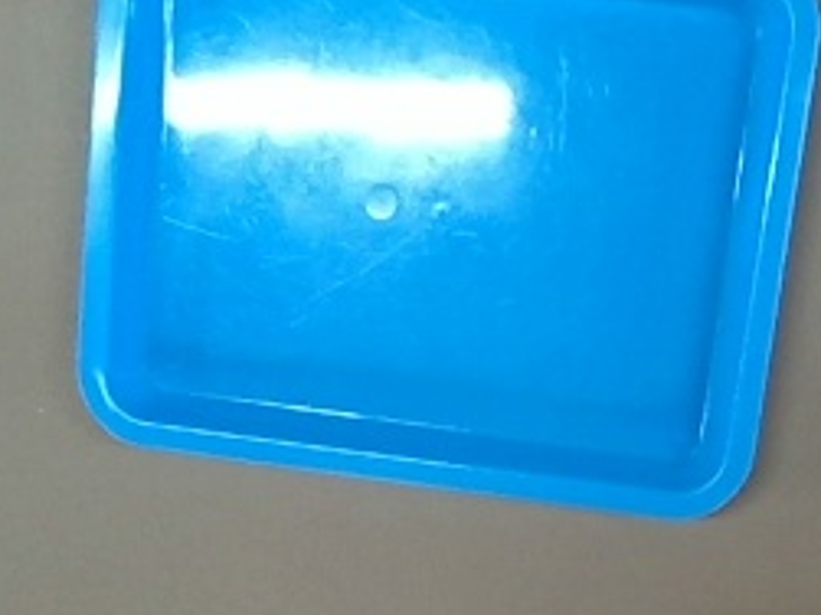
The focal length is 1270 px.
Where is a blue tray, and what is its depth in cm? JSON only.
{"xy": [446, 178], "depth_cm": 61.7}
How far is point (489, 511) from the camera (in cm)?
64.5
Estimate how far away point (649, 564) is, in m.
0.64
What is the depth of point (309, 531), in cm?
65.3
